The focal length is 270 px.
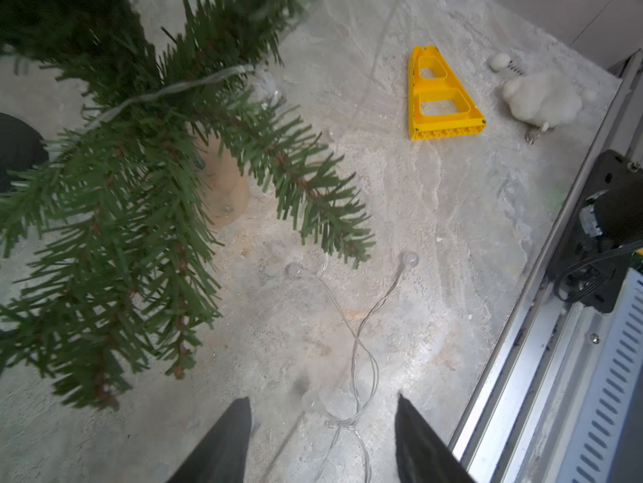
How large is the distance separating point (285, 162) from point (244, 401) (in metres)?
0.088

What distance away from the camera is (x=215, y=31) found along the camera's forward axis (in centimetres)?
12.2

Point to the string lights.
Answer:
[357, 335]

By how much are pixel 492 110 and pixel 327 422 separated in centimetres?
40.8

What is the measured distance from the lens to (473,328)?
0.890 feet

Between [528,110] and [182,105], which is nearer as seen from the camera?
[182,105]

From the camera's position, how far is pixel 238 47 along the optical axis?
0.405 feet

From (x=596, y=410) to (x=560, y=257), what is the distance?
14.2 cm

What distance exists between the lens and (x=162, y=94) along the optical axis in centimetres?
13.2

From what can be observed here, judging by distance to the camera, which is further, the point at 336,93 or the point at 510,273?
the point at 336,93

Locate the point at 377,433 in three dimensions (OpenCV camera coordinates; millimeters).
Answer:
(50, 162, 236)

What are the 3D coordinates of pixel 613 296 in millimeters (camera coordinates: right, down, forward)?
(310, 55, 281)

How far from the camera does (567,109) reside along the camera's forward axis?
343 mm

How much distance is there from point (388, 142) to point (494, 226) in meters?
0.155

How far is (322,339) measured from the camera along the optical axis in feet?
0.840

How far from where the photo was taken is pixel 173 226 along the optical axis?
0.121 meters

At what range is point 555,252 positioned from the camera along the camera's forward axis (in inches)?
11.89

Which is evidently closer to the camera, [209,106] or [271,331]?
[209,106]
